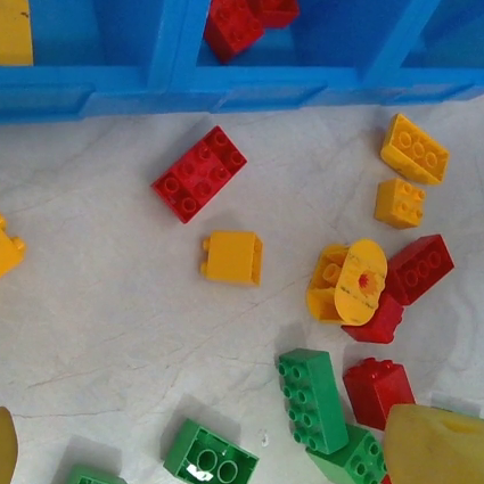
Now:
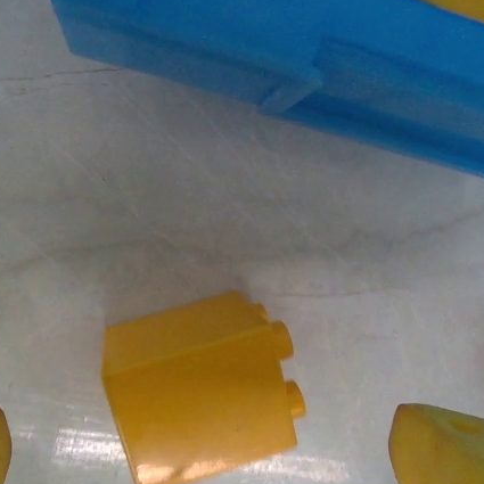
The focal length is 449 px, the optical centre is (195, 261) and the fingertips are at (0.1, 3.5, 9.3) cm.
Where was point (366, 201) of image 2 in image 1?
[32, 155]
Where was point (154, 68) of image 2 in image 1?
out of view
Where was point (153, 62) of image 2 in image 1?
out of view
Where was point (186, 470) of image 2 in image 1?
out of view
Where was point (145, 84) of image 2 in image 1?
out of view
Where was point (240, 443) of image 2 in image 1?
out of view
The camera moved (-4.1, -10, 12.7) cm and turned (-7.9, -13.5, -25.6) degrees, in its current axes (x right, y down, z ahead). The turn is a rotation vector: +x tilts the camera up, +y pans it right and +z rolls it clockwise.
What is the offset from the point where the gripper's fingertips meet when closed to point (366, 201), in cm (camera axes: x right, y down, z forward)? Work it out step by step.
Same point in image 1: (32, 155)
Lens distortion: small
With the camera's turn undone = (32, 155) rotated by (7.9, 13.5, 25.6) degrees = (211, 56)
Shift in x = 211 − 366 = -155 px
Pixels from centre = 211 − 195 = 16 px
Depth = (focal length × move right − pixels from centre × move ahead) / shift = (449 × (-4.1) − 16 × 12.7) / (-155) = (-1840.9 − 203.2) / (-155) = -2044.1 / (-155) = 13.2 cm
Right of the camera = (x − centre x) × depth / focal length = (366 − 195) × 13.2 / 449 = 5.0 cm
Down from the camera = (y − centre y) × depth / focal length = (201 − 261) × 13.2 / 449 = -1.8 cm
Offset = (right, down, depth) − fingertips = (5.0, -1.8, 13.2) − (0.1, 3.5, 9.3) = (4.9, -5.3, 3.9) cm
Would closing now pinch that exact spot? no
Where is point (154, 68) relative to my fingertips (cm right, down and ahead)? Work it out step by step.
Same point in image 1: out of view, so can't triangulate
Depth ≈ 8.4 cm
Right of the camera = (x − centre x) × depth / focal length = (154 − 195) × 8.4 / 449 = -0.8 cm
Down from the camera = (y − centre y) × depth / focal length = (68 − 261) × 8.4 / 449 = -3.6 cm
Offset = (right, down, depth) − fingertips = (-0.8, -3.6, 8.4) − (0.1, 3.5, 9.3) = (-0.9, -7.1, -0.9) cm
Would closing now pinch that exact spot? no
